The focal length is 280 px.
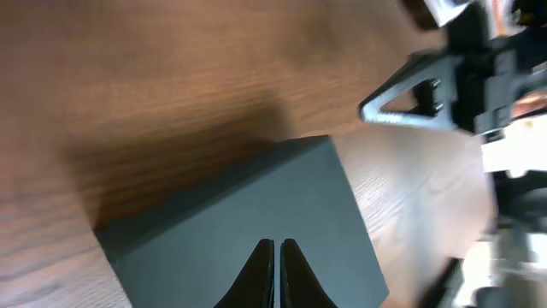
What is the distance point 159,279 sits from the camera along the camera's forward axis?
6.46 inches

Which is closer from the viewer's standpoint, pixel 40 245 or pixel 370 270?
pixel 40 245

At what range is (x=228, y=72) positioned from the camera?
29.8 centimetres

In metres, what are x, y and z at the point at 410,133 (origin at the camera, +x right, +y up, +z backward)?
(0.266, 0.043, -0.544)

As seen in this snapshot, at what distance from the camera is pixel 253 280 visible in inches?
2.55

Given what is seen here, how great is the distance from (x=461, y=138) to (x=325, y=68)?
0.526 meters

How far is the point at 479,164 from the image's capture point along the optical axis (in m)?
0.803

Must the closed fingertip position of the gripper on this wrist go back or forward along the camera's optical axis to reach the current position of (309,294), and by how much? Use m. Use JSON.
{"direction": "back", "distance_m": 0.037}

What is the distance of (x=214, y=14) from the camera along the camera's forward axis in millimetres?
290

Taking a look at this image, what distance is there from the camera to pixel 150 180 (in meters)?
0.245

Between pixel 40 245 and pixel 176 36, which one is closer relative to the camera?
pixel 40 245

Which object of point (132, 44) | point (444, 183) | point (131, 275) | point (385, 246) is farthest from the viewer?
point (444, 183)

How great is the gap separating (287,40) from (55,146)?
0.889 feet

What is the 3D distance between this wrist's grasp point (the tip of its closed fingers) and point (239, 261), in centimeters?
11.2

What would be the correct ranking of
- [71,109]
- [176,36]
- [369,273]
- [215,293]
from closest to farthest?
[215,293] → [71,109] → [176,36] → [369,273]

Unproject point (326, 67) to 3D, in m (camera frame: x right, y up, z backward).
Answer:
(0.072, 0.125, -0.396)

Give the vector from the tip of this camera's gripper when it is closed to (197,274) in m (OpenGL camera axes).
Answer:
(-0.049, -0.043, -0.083)

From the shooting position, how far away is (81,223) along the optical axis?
0.697 ft

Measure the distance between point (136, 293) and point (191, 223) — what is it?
48 millimetres

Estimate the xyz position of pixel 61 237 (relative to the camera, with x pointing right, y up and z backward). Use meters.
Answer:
(-0.160, -0.061, -0.204)

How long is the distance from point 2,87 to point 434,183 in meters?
0.686

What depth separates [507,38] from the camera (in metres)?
0.226

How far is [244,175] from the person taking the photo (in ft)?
0.737

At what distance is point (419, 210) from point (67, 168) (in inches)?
22.55

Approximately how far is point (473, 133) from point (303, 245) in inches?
6.53

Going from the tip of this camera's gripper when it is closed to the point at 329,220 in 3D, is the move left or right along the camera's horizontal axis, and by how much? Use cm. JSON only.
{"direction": "right", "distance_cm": 5.1}

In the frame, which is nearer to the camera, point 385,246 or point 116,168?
point 116,168
